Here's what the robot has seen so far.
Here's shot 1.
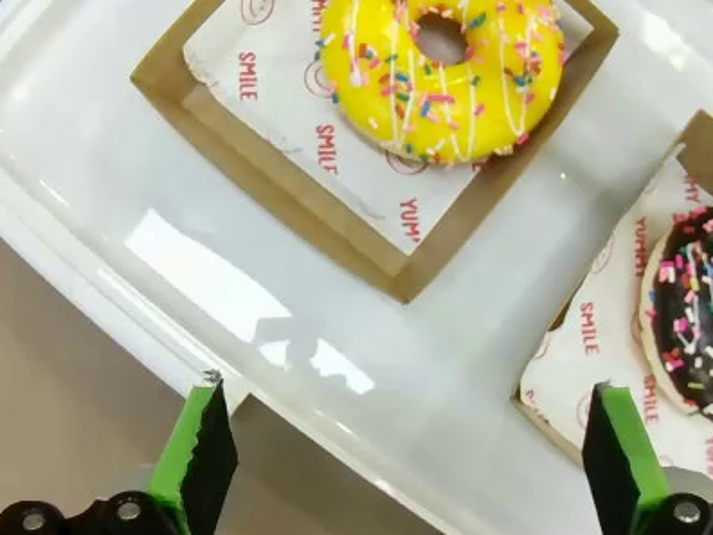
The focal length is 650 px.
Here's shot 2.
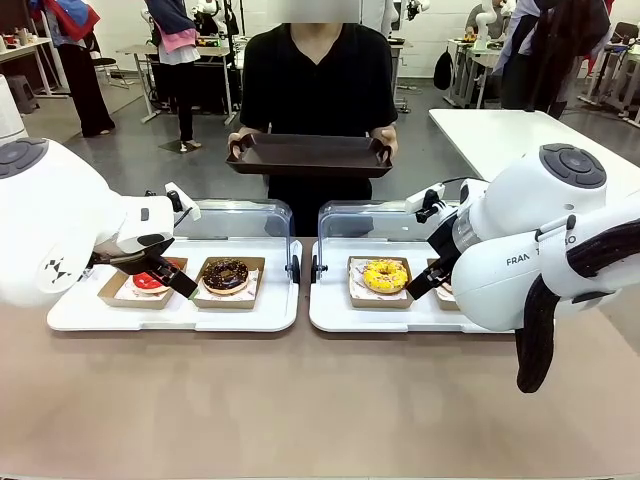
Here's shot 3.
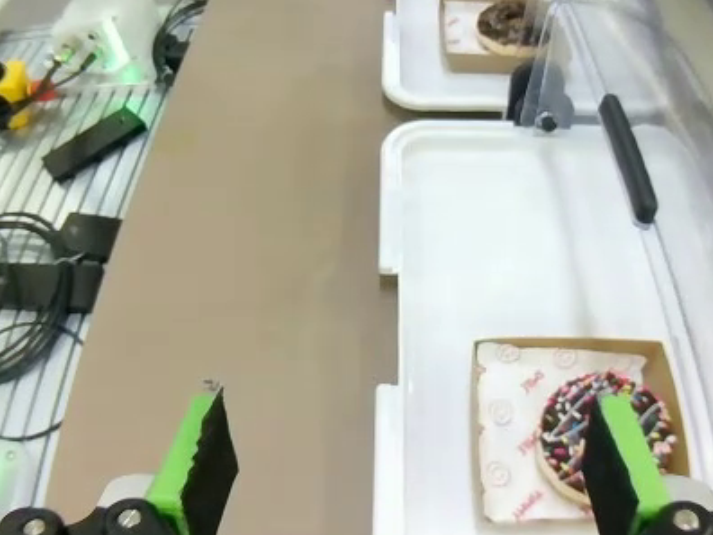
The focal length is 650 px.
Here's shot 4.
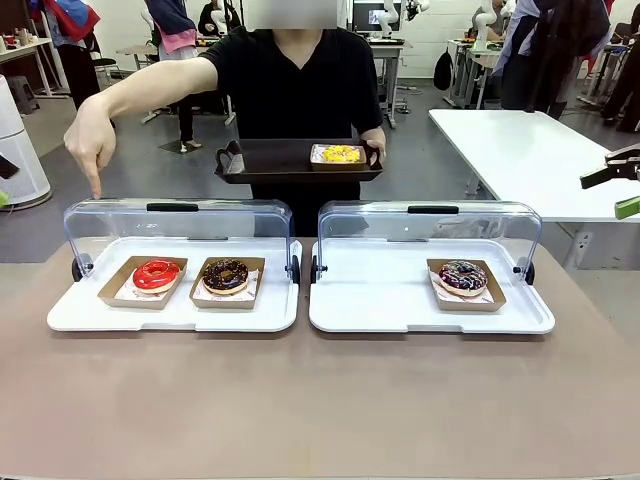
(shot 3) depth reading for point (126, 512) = 4 in
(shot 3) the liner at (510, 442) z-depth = 17 in
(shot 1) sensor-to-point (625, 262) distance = 10 in
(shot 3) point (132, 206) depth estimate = 24 in
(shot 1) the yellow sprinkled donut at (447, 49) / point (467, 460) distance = 6 in
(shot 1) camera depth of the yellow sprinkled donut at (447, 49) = 10 in
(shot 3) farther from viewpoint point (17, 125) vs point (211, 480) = Point (17, 125)
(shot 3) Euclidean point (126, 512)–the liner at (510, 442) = 15 in
